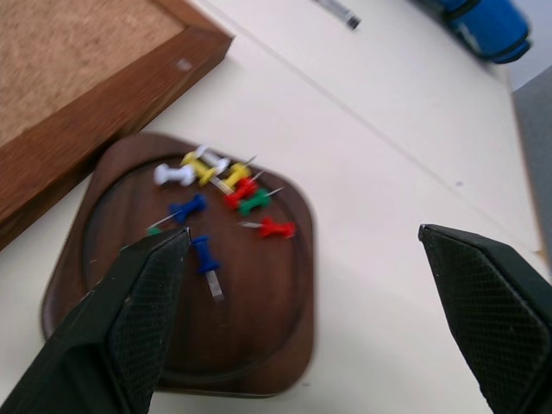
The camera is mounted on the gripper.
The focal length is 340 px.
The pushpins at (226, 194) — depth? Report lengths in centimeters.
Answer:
It's about 15.7 centimeters away.
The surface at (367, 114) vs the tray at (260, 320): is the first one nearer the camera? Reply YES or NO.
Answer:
NO
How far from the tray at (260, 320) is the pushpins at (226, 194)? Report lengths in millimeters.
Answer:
My estimate is 58 millimeters.
